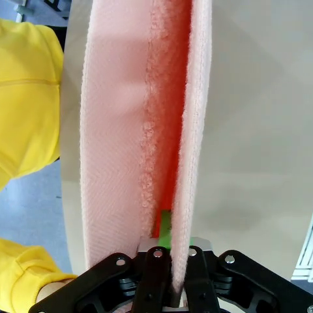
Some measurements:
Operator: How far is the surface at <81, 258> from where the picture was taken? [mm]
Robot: 601mm
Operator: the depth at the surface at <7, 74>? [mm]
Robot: 360mm
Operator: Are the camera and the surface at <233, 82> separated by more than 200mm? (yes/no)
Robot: Yes
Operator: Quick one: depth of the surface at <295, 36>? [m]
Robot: 0.375m
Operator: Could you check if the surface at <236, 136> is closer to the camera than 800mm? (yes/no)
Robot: Yes
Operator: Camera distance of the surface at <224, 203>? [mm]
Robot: 475mm
